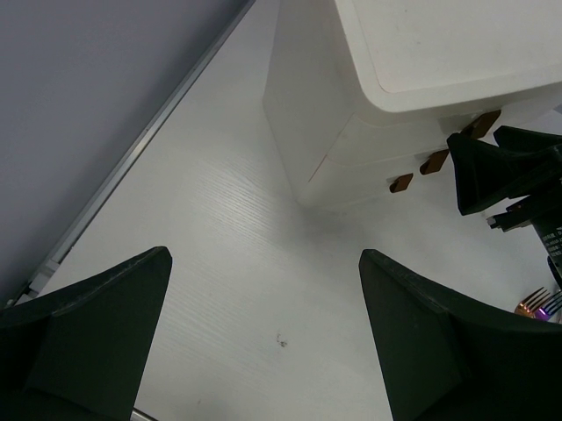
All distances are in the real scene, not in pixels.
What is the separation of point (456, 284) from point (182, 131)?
0.441 metres

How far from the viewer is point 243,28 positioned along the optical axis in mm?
546

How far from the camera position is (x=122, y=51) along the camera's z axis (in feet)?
1.216

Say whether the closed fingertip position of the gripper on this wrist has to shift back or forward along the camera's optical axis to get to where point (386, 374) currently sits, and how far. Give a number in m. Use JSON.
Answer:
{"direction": "back", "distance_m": 0.034}

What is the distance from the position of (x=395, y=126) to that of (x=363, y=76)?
0.165 ft

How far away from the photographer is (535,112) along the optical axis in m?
0.354

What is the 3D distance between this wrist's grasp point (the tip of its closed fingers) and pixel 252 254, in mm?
303

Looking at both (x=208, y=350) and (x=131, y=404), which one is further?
(x=208, y=350)

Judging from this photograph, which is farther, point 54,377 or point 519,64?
point 519,64

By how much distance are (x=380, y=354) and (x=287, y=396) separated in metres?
0.330

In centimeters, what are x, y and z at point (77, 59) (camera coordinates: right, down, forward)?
(-18.9, -14.8, 32.0)

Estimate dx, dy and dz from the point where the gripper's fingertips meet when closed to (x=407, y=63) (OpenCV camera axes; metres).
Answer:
(0.106, -0.135, 0.114)

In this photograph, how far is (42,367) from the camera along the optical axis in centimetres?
7.0

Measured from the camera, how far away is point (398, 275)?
108 mm

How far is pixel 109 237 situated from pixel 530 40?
1.584 feet

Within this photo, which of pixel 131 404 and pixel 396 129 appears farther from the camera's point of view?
pixel 396 129

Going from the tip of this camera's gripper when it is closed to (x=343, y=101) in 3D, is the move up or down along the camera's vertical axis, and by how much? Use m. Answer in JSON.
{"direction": "up", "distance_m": 0.108}

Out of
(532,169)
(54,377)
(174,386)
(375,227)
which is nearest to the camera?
(54,377)

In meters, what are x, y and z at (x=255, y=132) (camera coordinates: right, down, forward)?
(-0.031, -0.122, 0.499)

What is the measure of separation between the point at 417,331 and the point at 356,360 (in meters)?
0.378

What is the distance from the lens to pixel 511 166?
0.255m

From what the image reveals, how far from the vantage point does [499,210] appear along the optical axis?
52.0 centimetres

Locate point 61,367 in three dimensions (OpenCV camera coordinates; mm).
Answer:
(-49, 34, 76)

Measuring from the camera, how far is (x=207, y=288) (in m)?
0.430

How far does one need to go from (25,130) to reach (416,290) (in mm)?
357

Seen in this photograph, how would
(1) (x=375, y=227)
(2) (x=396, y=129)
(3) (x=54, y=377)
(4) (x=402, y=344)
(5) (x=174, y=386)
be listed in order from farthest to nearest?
(1) (x=375, y=227) → (5) (x=174, y=386) → (2) (x=396, y=129) → (4) (x=402, y=344) → (3) (x=54, y=377)

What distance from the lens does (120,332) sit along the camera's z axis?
4.11 inches
